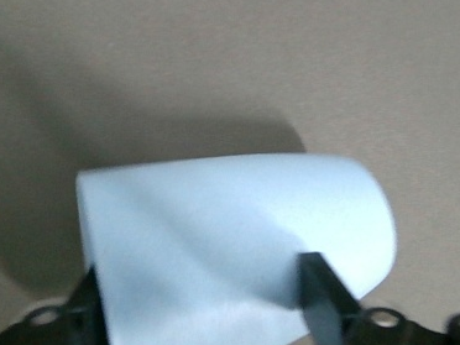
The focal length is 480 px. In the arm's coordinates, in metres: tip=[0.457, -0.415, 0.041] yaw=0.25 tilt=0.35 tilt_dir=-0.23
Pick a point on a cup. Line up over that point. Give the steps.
Cup: pixel (229, 252)
Going straight down, the gripper lands at: (216, 290)
Gap right in the image ~ -0.001 m
Gap up in the image ~ 0.027 m
Image right, in the arm's axes = (cos(yaw), sin(yaw)) = (cos(0.25), sin(0.25)) = (0.969, 0.247)
Image up, in the arm's axes = (-sin(yaw), cos(yaw)) = (-0.247, 0.969)
Move = gap right * image right + gap up * image up = -0.001 * (0.969, 0.247) + 0.027 * (-0.247, 0.969) = (-0.008, 0.026) m
Target = tip + move = (0.457, -0.415) + (-0.008, 0.026) = (0.449, -0.389) m
Length of the move = sqrt((-0.008)**2 + 0.026**2) = 0.027 m
Lined up before moving (within 0.02 m)? 0.027 >= 0.02, so no
